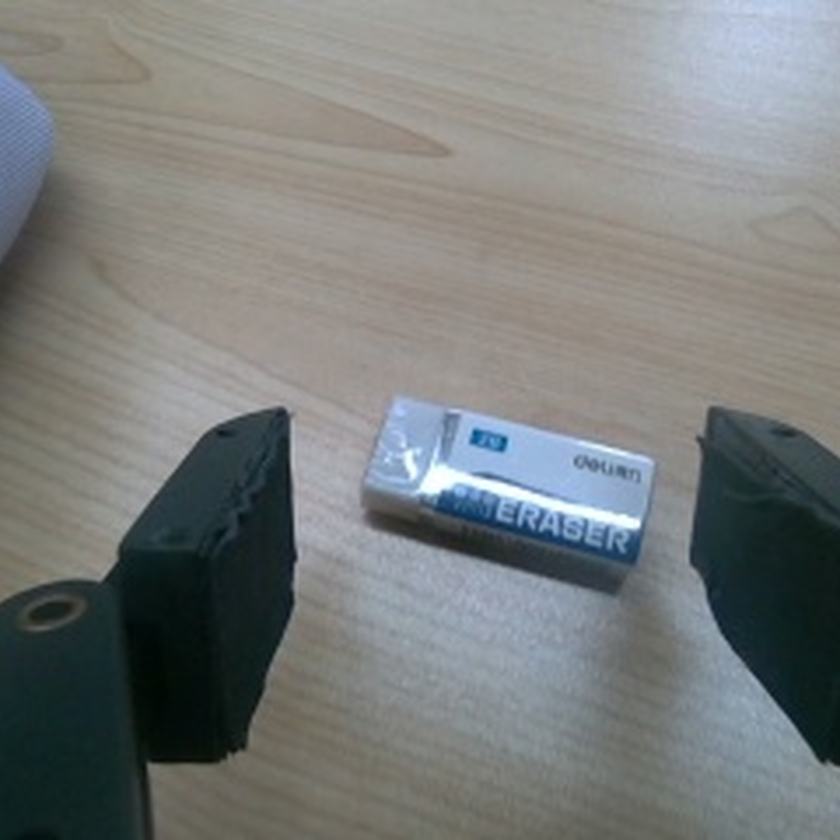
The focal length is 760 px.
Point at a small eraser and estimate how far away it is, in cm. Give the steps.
Location: (537, 491)
Edge pixels: (377, 455), (645, 522)
Size in the image = √((645 - 377)² + (522 - 455)²) = 276 px
Actual size ≈ 4.2 cm
Depth = focal length × actual size / size in the image = 760 × 4.2 / 276 = 11.6 cm
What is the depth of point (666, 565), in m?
0.12
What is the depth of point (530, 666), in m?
0.12
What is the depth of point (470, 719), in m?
0.11
